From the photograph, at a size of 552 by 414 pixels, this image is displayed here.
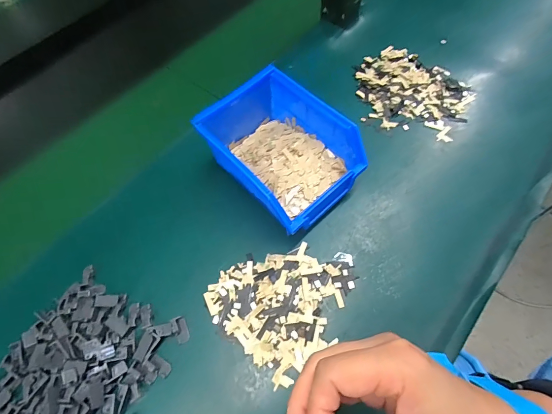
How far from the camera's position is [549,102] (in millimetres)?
377

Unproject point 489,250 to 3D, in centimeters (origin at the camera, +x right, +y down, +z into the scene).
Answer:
(20.3, 4.2, 30.7)

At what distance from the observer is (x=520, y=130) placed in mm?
373

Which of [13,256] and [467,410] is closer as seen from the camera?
[467,410]

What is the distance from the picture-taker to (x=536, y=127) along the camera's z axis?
36.9 cm

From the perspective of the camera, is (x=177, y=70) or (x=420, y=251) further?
(x=177, y=70)

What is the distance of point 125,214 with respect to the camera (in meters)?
0.344

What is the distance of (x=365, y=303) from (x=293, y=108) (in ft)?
0.681

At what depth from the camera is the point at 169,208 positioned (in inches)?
13.56

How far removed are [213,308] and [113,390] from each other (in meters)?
0.099

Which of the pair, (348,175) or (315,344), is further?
(348,175)

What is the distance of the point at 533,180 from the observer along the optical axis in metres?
0.339

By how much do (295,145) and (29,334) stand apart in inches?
11.88

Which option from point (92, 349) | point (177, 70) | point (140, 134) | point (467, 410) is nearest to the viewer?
point (467, 410)

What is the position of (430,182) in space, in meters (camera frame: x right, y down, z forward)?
(0.169, -0.027, 0.353)

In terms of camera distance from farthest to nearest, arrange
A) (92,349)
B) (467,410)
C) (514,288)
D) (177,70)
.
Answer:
(514,288), (177,70), (92,349), (467,410)

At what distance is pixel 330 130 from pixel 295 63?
0.174m

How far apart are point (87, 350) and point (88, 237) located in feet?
0.367

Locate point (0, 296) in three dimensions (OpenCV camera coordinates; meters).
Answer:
(-0.259, 0.085, 0.303)

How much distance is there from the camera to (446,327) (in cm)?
27.5

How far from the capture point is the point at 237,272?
0.304 m

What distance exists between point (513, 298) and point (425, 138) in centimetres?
89.2

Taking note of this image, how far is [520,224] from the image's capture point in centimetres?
31.5
